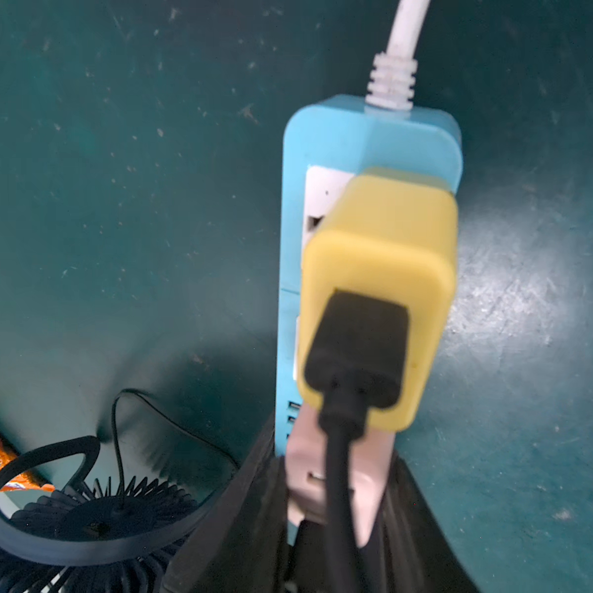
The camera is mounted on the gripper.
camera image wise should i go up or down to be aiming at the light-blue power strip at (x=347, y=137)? Up.
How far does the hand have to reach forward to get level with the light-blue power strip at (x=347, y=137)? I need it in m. 0.030 m.
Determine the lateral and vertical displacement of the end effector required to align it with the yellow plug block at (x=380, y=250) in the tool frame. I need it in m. Right 0.010 m and up 0.067 m.
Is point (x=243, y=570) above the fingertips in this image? No.
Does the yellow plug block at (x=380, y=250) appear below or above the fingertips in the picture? Above.
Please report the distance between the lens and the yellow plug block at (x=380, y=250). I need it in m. 0.060 m.
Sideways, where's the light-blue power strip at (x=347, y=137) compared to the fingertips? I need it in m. Right 0.005 m.
